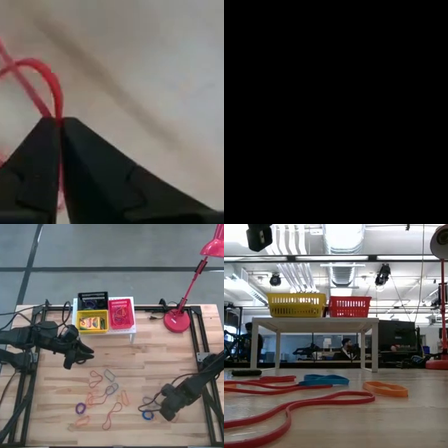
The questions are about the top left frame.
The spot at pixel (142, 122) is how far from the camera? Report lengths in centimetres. 13.0 centimetres.
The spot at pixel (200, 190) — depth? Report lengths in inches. 5.8 inches.
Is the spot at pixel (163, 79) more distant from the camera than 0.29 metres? Nope.
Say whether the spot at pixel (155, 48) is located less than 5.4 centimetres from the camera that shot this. Nope.
